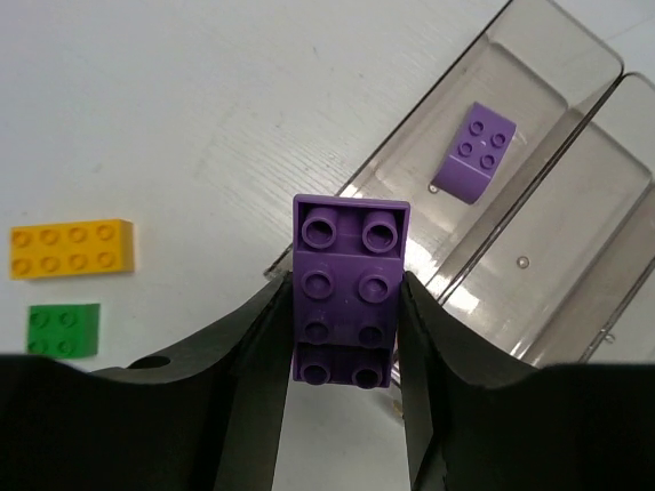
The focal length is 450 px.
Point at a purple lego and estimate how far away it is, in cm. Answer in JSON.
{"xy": [478, 146], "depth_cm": 28.6}
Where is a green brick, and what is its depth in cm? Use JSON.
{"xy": [62, 331], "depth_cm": 25.9}
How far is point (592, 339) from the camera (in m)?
0.299
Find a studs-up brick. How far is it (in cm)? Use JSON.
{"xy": [97, 246], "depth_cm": 26.5}
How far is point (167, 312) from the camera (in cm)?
28.2
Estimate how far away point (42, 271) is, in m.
0.261
